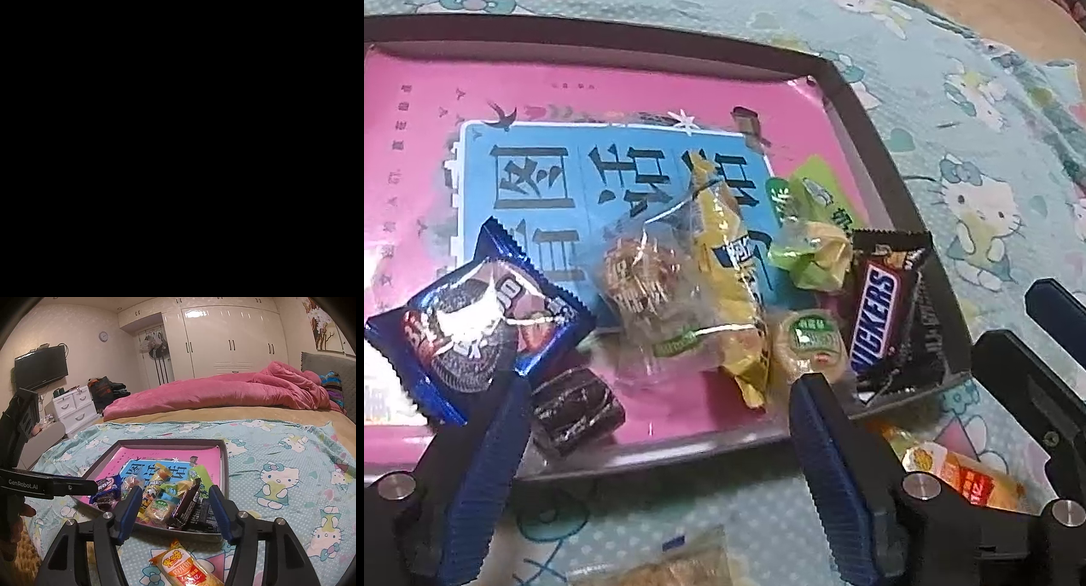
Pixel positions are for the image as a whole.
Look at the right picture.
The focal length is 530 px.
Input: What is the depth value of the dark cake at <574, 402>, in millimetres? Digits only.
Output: 167
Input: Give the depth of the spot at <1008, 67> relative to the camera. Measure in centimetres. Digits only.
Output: 53
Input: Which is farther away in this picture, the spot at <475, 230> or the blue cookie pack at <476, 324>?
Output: spot at <475, 230>
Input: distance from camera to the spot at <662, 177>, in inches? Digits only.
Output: 10
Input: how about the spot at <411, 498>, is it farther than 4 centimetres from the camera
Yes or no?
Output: yes
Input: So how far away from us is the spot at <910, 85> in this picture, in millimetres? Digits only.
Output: 398
